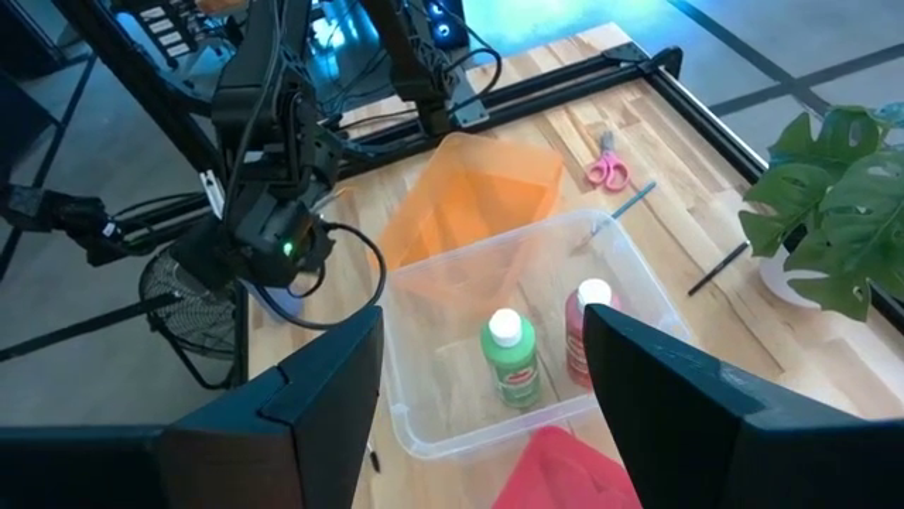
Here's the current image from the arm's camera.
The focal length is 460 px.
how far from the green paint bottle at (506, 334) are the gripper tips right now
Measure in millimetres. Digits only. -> 289
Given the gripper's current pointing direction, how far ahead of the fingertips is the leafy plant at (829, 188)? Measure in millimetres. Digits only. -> 268
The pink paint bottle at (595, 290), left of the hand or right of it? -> right
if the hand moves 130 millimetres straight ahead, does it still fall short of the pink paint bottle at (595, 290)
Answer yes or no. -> yes
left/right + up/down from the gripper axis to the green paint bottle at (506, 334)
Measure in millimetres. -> right 37; down 147
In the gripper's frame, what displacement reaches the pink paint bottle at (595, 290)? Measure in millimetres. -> right 114; down 115; forward 263
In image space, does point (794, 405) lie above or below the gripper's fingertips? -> below
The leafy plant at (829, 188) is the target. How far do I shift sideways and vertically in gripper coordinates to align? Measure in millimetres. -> right 297; down 27
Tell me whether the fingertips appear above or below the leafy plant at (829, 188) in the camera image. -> below
